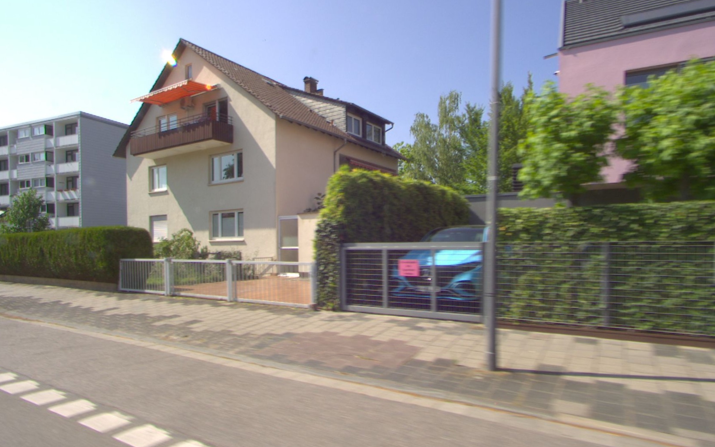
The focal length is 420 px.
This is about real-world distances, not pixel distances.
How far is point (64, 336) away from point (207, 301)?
351 centimetres

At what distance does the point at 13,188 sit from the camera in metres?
46.8

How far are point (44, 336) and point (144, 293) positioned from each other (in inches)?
202

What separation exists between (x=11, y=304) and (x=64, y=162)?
134 feet

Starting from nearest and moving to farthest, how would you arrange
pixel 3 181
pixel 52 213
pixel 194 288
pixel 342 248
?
pixel 342 248 → pixel 194 288 → pixel 52 213 → pixel 3 181

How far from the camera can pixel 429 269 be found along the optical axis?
7.91 meters

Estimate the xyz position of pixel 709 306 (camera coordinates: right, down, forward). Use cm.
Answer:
(466, 106, 566)

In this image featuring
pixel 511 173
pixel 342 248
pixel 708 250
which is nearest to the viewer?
pixel 708 250

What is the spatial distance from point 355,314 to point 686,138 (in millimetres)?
5918

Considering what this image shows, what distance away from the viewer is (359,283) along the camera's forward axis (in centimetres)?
913

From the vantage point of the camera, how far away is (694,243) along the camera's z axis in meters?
5.75

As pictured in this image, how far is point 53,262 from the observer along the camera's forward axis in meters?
14.8

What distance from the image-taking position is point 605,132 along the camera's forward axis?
702cm

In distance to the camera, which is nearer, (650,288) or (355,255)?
(650,288)

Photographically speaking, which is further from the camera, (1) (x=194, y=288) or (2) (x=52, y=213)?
(2) (x=52, y=213)

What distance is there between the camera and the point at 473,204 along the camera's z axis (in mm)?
15052

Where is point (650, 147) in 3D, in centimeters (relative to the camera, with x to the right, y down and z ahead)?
(420, -105, 622)

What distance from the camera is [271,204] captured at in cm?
1947

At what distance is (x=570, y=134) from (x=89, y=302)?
12.1 meters

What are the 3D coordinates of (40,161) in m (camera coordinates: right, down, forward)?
(-33.86, -6.33, 45.21)

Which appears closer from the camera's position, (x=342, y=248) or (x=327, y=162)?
(x=342, y=248)

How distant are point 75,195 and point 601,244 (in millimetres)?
49127

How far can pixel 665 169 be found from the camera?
20.3ft
